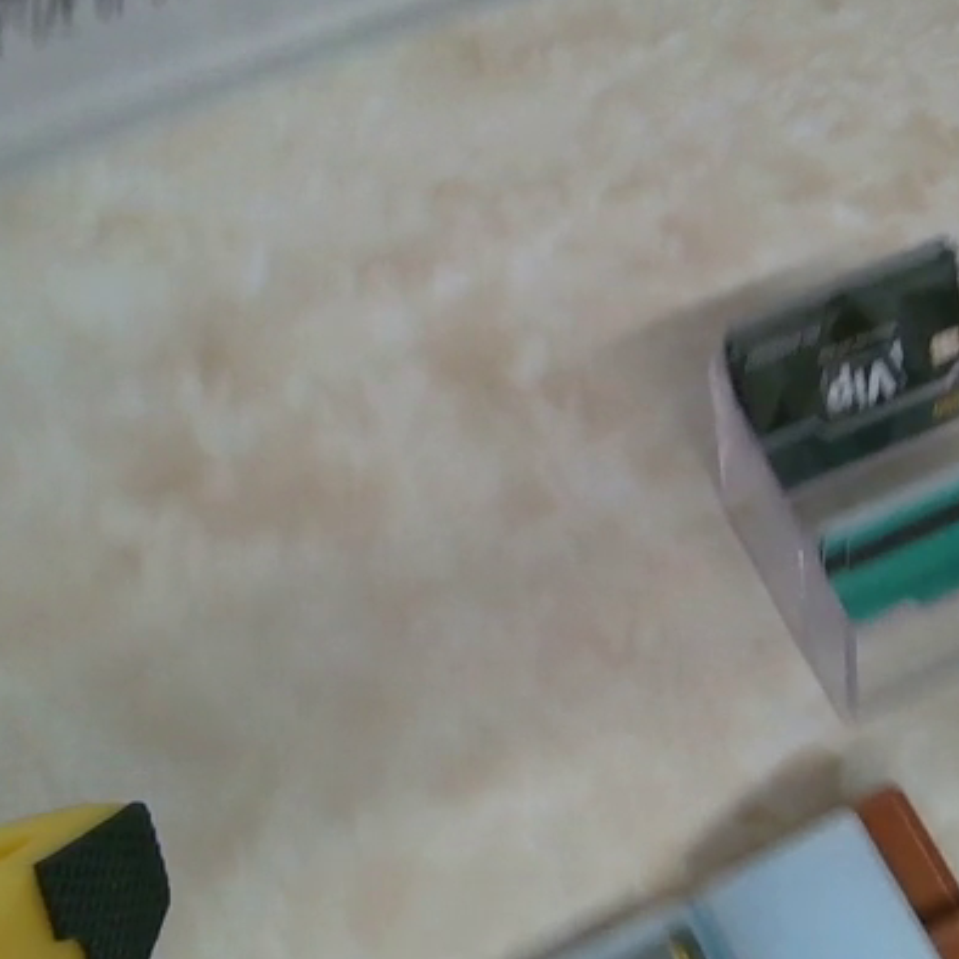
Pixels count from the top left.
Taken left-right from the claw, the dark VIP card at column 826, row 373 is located seven centimetres to the right.
